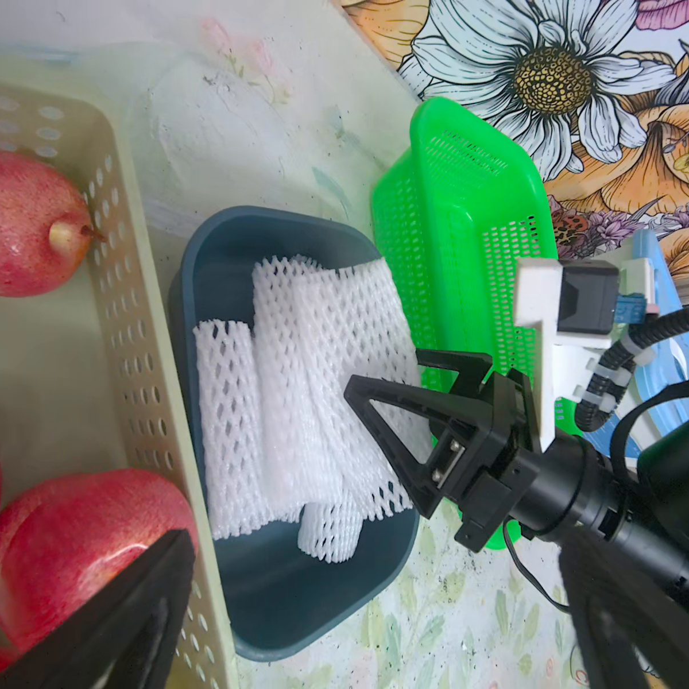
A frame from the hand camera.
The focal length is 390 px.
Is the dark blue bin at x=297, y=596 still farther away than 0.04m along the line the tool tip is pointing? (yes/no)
Yes.
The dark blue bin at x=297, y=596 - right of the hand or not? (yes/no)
No.
